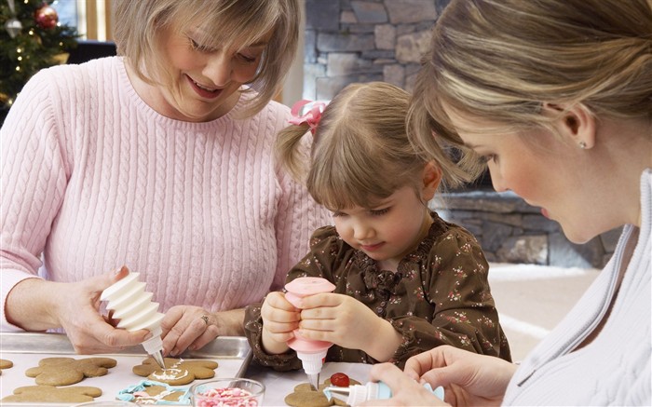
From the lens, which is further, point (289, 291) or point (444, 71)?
point (289, 291)

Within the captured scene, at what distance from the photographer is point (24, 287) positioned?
148 centimetres

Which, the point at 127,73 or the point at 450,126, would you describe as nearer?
the point at 450,126

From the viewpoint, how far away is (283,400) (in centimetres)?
117

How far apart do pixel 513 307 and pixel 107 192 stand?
3489 mm

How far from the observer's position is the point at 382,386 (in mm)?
1005

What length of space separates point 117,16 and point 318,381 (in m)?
0.92

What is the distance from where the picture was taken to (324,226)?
1.71 metres

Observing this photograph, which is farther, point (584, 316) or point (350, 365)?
point (350, 365)

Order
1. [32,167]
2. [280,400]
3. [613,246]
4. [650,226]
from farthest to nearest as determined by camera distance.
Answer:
[613,246], [32,167], [280,400], [650,226]

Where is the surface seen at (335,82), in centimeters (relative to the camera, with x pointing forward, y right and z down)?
(632, 8, -100)

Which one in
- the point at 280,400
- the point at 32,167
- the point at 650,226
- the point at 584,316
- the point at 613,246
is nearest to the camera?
the point at 650,226

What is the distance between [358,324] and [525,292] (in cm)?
404

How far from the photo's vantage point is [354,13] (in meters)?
6.27

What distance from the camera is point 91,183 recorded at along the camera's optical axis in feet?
5.41

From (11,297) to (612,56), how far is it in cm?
117

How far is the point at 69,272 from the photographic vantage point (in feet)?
5.35

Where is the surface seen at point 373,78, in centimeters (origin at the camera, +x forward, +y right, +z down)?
(633, 39, -104)

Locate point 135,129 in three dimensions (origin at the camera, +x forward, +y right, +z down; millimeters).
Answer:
(1713, -428, -165)

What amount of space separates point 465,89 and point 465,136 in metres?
0.08

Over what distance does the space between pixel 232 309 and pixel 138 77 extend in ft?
1.82

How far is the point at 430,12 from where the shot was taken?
6.15 metres

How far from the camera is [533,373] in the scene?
3.35 ft
